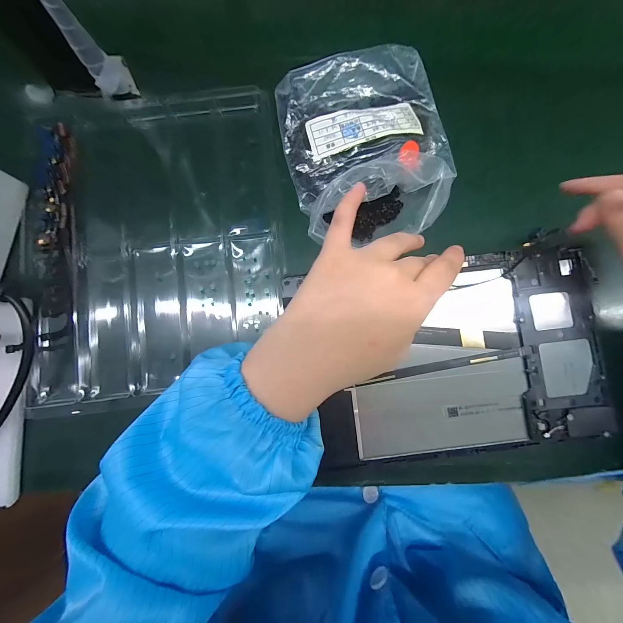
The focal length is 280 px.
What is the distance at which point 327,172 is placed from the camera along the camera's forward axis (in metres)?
0.241

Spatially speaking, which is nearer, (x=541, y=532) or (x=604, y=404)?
(x=604, y=404)

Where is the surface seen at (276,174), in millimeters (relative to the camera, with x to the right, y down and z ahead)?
(-31, -122, 246)

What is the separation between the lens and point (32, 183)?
24.3 cm

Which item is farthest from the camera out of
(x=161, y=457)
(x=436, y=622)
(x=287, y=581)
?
(x=287, y=581)

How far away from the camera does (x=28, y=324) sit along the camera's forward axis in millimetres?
216

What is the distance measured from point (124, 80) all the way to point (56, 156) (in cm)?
9.2

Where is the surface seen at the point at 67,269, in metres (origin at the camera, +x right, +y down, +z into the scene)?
(-0.205, -0.035, 0.231)

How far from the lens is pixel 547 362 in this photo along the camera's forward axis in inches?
8.36

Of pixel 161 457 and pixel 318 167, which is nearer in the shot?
pixel 161 457

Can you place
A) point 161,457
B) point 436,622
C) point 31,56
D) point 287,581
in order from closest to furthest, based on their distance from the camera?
point 161,457 < point 436,622 < point 31,56 < point 287,581

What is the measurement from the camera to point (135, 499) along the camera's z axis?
137mm

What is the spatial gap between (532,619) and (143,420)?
292mm

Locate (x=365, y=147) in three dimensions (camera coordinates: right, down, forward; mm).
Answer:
(46, -139, 233)

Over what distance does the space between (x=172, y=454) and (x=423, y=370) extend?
179 mm

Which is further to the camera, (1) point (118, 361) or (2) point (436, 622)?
(1) point (118, 361)

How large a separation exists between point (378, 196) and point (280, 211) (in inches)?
3.28

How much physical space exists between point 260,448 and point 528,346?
8.27 inches

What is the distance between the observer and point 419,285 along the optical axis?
0.500ft

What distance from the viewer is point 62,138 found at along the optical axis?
249 millimetres

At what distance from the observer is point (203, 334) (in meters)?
0.235

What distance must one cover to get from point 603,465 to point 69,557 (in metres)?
0.398

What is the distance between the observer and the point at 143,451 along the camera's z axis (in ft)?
0.517
